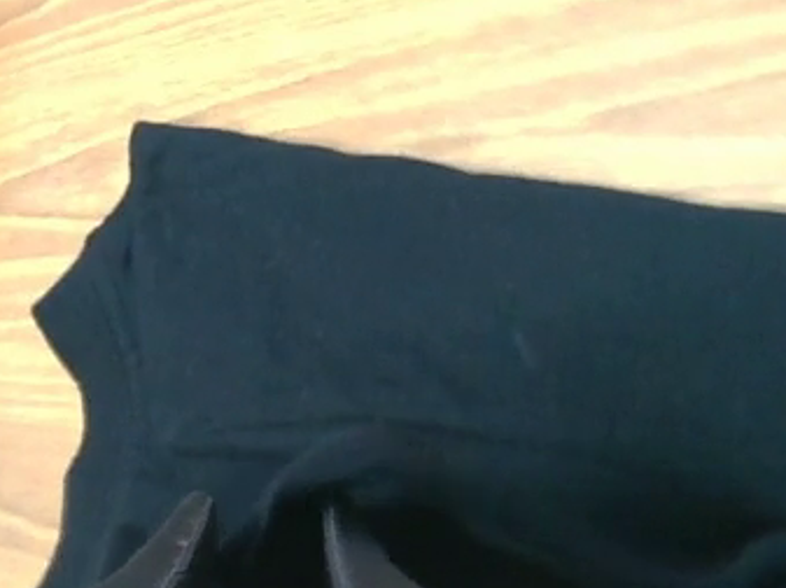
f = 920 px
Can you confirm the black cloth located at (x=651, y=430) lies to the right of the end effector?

Yep

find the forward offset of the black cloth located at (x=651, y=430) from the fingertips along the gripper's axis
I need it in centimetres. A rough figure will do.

3

